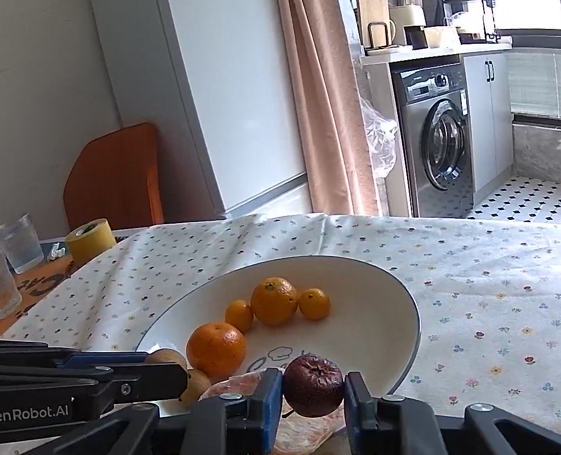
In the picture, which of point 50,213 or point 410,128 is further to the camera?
point 410,128

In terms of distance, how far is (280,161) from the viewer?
124.0 cm

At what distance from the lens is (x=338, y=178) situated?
129.9 centimetres

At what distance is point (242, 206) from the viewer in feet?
3.804

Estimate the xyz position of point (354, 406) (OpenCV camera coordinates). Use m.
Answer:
(0.019, 0.046, 0.096)

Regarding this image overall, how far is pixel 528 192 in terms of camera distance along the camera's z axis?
2.130 m

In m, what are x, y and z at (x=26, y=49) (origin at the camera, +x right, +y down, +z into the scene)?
(-0.894, -0.651, 1.130)

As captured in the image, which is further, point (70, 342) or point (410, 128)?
point (410, 128)

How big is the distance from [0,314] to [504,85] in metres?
2.668

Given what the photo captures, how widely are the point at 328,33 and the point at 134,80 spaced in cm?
62.7

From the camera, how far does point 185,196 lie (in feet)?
3.976

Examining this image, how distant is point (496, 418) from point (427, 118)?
1771 mm

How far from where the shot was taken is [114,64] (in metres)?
1.271

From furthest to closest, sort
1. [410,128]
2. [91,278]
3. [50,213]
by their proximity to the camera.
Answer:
[410,128] > [50,213] > [91,278]

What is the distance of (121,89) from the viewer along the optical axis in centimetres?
129.3

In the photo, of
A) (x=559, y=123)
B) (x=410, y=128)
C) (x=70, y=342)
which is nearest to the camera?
(x=70, y=342)

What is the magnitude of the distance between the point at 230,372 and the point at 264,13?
1119 millimetres

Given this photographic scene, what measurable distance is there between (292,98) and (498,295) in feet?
3.439

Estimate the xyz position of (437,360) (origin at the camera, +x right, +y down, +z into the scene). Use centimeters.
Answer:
(10.7, 8.9, 25.4)

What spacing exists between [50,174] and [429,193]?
5.112ft

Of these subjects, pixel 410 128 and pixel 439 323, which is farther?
pixel 410 128

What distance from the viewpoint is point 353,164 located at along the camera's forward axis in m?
1.336

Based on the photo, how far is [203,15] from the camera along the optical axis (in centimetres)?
98.5
